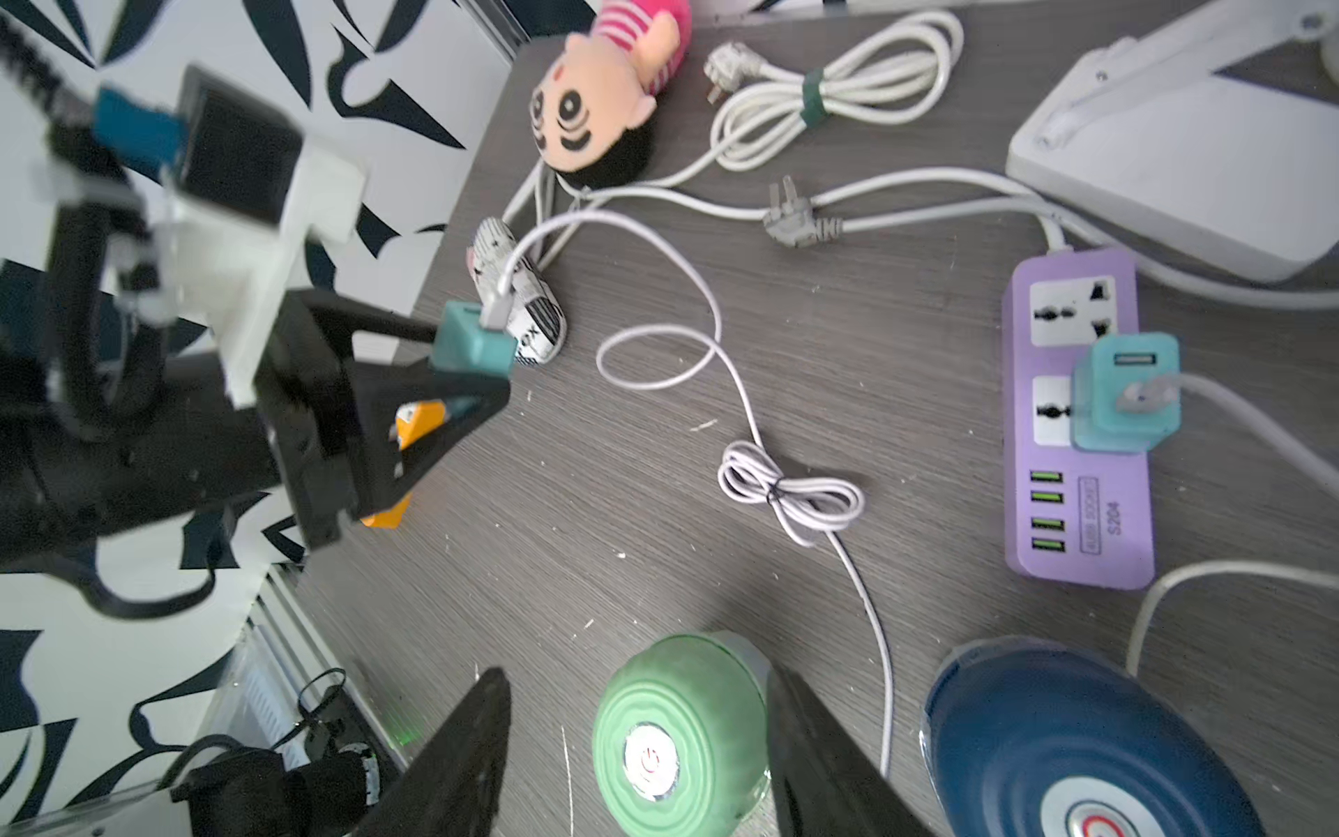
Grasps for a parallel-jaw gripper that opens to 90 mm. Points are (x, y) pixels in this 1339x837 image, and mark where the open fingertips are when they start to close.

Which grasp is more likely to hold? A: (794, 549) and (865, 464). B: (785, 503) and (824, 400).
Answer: A

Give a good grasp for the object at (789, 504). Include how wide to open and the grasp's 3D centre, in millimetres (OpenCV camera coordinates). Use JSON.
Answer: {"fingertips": [[803, 557], [840, 448]], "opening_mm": 71, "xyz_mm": [116, 49, 307]}

